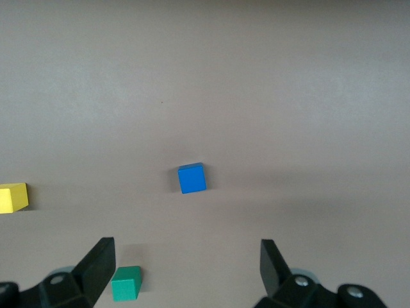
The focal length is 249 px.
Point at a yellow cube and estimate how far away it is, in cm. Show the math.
Position in the image: (13, 197)
Edges: (12, 183), (14, 212)
Apparent size = sqrt((14 - 12)^2 + (212 - 183)^2) = 29 px
True size ≈ 5.7 cm
Depth = focal length * true size / apparent size = 249 * 5.7 / 29 = 48.9 cm
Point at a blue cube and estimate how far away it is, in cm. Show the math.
Position in the image: (192, 178)
Edges: (178, 180), (205, 176)
Apparent size = sqrt((205 - 178)^2 + (180 - 176)^2) = 27 px
True size ≈ 5.3 cm
Depth = focal length * true size / apparent size = 249 * 5.3 / 27 = 48.9 cm
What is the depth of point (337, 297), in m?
0.099
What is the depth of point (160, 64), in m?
0.508
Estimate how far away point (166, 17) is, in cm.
49.7
